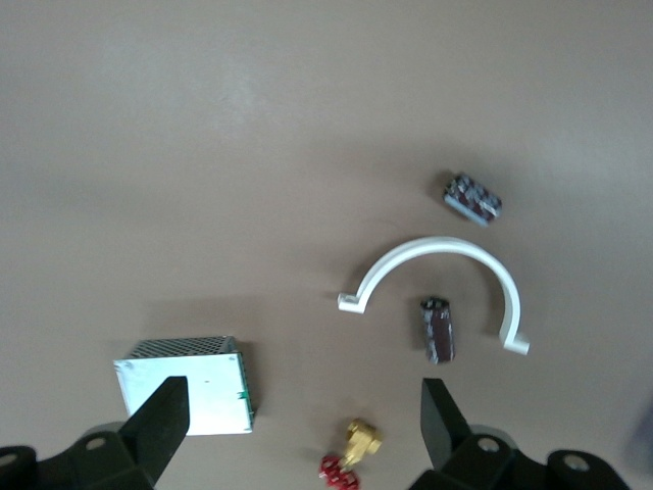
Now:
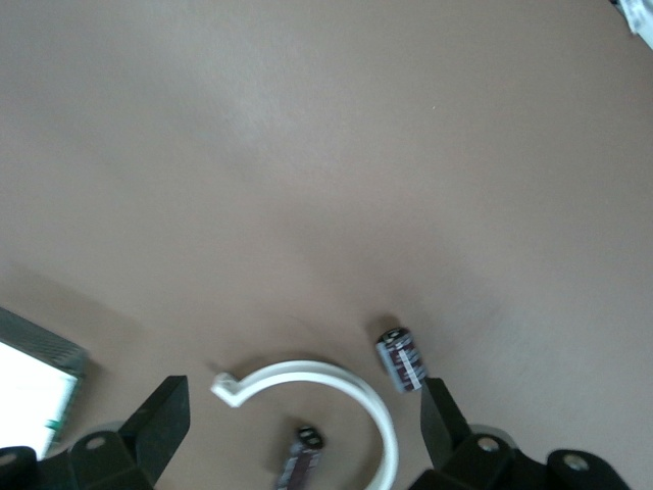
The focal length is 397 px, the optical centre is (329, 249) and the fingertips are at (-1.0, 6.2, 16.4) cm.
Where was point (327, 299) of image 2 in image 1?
[384, 190]
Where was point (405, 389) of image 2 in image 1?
[488, 221]
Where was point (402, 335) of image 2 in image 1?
[460, 180]
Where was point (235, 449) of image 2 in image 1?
[382, 346]
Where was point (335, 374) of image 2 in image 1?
[424, 243]
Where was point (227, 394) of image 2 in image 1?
[352, 306]
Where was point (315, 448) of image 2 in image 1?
[444, 309]
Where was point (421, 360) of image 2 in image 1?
[487, 190]
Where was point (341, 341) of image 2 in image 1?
[415, 216]
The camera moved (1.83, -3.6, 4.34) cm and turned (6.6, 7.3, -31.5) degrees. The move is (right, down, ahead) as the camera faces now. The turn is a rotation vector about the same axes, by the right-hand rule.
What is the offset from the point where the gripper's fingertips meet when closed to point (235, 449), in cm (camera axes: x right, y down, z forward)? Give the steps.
In image 1: (382, 346)
Lens distortion: small
With the camera's turn undone = (382, 346) rotated by (-6.6, -7.3, 31.5) degrees = (261, 394)
Shift in y = 394 - 449 = -55 px
Pixels from centre = 394 - 249 = 145 px
Depth = (focal length * move down - pixels from centre * move ahead) / shift = (397 * (-3.6) - 145 * 4.34) / (-55) = (-1429.2 - 629.3) / (-55) = -2058.5 / (-55) = 37.4 cm
Right of the camera: about -9.0 cm
Down from the camera: about 19.0 cm
From the fingertips = (right, down, depth) - fingertips = (-9.0, 19.0, 37.4) - (-1.0, 6.2, 16.4) = (-8.0, 12.8, 21.0) cm
Would closing now pinch that exact spot? no
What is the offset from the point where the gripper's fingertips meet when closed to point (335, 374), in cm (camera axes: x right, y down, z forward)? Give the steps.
In image 1: (424, 243)
Lens distortion: small
With the camera's turn undone = (424, 243) rotated by (-6.6, -7.3, 31.5) degrees = (352, 323)
Shift in y = 323 - 374 = -51 px
Pixels from centre = 323 - 249 = 74 px
Depth = (focal length * move down - pixels from centre * move ahead) / shift = (397 * (-3.6) - 74 * 4.34) / (-51) = (-1429.2 - 321.16) / (-51) = -1750.36 / (-51) = 34.3 cm
Right of the camera = (x - centre x) * depth / focal length = (335 - 329) * 34.3 / 397 = 0.5 cm
Down from the camera = (y - centre y) * depth / focal length = (374 - 249) * 34.3 / 397 = 10.8 cm
From the fingertips = (right, down, depth) - fingertips = (0.5, 10.8, 34.3) - (-1.0, 6.2, 16.4) = (1.5, 4.6, 17.9) cm
Would closing now pinch that exact spot? no
